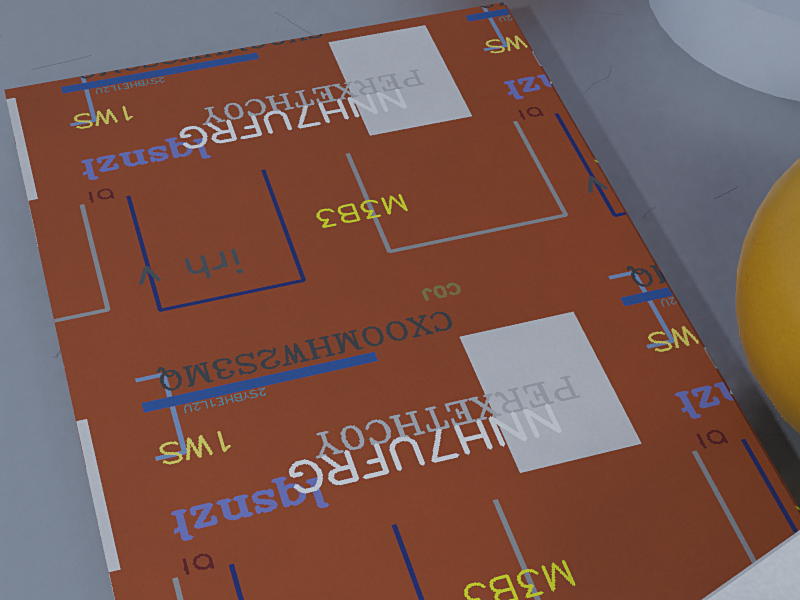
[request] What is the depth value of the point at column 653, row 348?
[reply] 33.3cm
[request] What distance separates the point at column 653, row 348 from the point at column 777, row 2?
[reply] 11.6cm
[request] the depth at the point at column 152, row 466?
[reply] 31.1cm
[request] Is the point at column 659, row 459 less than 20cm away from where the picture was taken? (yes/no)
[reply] no
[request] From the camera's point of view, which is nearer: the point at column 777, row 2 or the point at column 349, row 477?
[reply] the point at column 349, row 477
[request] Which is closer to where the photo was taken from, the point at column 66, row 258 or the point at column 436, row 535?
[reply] the point at column 436, row 535
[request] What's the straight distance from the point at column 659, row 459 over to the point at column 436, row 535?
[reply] 4.7cm
